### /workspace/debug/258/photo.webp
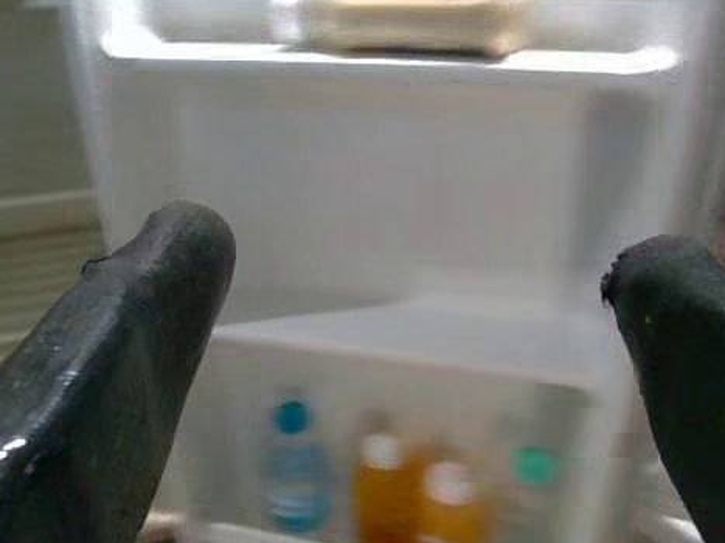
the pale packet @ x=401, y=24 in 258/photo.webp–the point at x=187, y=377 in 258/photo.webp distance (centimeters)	29.0
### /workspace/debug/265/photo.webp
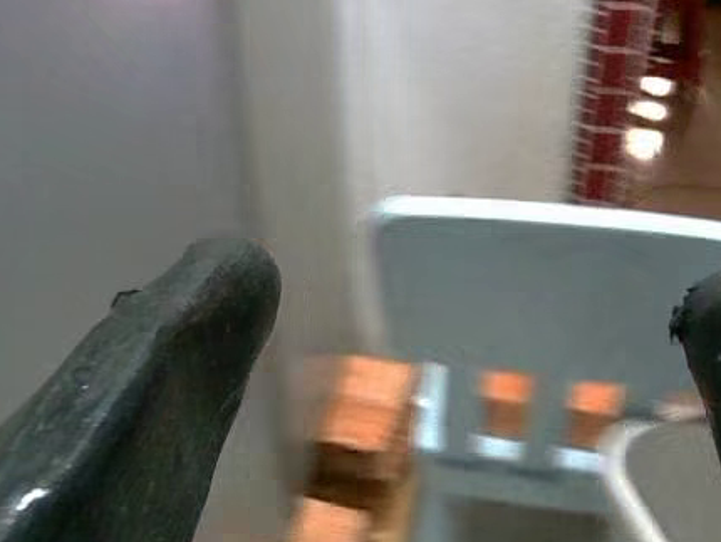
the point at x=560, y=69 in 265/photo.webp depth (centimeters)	81.5
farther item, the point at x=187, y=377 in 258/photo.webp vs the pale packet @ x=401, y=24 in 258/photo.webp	pale packet @ x=401, y=24 in 258/photo.webp
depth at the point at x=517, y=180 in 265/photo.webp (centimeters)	90.3
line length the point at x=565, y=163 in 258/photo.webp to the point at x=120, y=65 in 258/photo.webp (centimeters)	29.1
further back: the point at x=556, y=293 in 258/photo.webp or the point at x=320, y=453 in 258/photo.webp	point at x=320, y=453 in 258/photo.webp
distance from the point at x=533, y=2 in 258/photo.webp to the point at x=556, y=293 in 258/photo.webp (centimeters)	20.2
